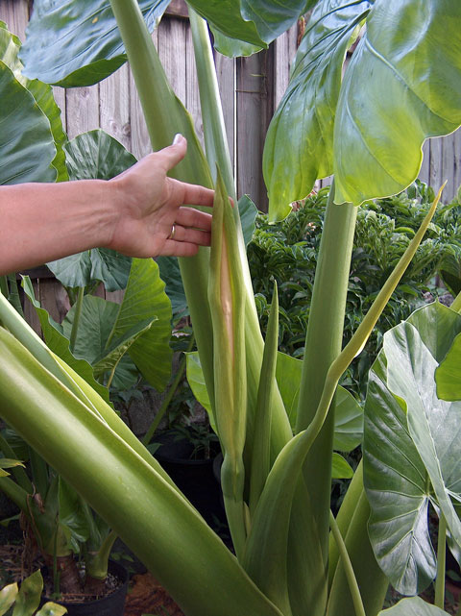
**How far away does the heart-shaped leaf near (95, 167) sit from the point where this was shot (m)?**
1.85

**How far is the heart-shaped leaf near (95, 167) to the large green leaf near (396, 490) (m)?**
0.98

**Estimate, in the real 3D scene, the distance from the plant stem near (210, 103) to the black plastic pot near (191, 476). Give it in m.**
1.02

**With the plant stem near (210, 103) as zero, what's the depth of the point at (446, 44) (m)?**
-0.44

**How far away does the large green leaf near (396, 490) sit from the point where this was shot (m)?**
1.31

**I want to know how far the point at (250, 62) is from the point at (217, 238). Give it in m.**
1.33

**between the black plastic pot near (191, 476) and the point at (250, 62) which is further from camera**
point at (250, 62)

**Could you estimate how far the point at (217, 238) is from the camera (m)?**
1.29

